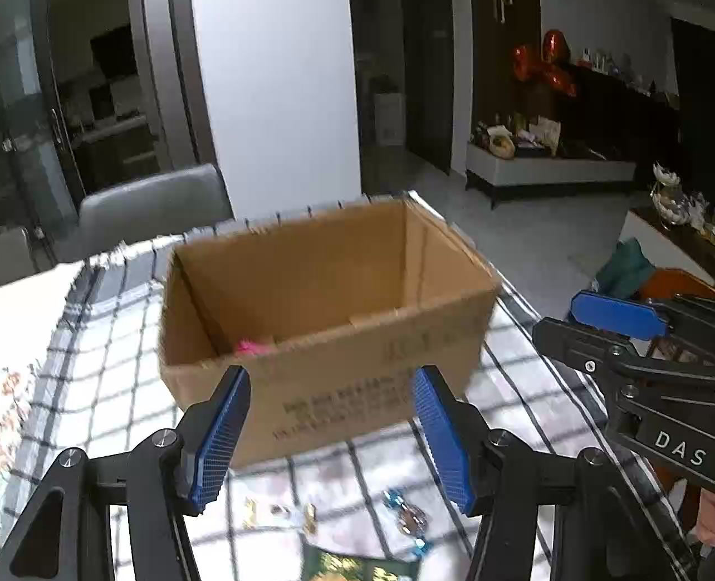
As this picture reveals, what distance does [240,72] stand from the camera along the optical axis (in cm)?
104.2

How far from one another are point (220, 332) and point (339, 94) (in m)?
1.205

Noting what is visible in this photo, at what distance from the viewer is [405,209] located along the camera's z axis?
1.080 feet

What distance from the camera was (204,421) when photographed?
8.3 centimetres

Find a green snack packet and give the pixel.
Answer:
[358, 580]

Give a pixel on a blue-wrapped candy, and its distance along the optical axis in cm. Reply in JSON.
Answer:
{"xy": [409, 516], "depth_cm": 22.4}

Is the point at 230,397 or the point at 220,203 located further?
the point at 220,203

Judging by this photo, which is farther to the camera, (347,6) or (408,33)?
(408,33)

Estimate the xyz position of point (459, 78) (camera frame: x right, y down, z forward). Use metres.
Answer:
(0.805, -1.598, 2.170)

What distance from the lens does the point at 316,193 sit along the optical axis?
4.777ft

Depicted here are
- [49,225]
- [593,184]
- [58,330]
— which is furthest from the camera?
[593,184]

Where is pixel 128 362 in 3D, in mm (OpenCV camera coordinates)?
(-290, 94, 359)

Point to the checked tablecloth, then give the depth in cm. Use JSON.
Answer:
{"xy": [113, 385], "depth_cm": 32.7}

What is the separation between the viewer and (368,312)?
1.312ft

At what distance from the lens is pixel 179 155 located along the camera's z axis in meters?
1.303

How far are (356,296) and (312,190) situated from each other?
3.840 feet

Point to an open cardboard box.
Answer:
[336, 330]

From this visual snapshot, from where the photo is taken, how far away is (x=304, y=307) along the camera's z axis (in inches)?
14.23

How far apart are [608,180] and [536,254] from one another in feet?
5.211

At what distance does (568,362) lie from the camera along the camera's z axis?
12.6 centimetres

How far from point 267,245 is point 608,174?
328.5 cm

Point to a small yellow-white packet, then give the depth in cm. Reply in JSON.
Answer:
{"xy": [280, 514], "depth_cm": 22.7}
